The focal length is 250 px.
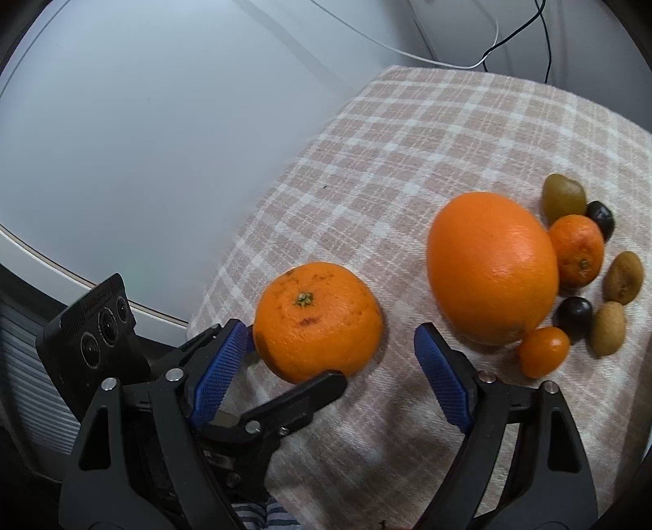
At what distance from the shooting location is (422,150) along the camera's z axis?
0.187 m

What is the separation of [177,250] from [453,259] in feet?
0.914

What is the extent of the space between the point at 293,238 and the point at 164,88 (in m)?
0.207

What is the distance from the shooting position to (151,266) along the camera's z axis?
0.793ft

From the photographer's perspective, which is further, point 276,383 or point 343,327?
point 276,383

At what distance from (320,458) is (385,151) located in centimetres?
24.8

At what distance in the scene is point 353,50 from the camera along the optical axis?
258 millimetres

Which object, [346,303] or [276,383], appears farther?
[276,383]

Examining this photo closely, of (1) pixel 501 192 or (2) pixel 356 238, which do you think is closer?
(1) pixel 501 192

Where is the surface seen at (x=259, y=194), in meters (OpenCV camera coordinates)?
(-0.082, -0.076, 0.286)

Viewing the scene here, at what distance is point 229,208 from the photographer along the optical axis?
273 mm

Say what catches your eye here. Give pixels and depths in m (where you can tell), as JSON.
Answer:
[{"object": "larger smooth orange", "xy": [493, 273], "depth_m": 0.078}, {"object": "kumquat", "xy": [544, 352]}, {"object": "mandarin", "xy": [576, 251]}]

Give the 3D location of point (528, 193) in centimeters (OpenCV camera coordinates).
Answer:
(13.3, -4.3, 12.3)

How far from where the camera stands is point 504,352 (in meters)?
0.100

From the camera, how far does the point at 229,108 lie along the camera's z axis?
21.8 centimetres

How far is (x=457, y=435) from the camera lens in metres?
0.093

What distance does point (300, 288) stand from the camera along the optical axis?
12.7cm

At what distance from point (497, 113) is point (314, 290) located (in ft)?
0.706
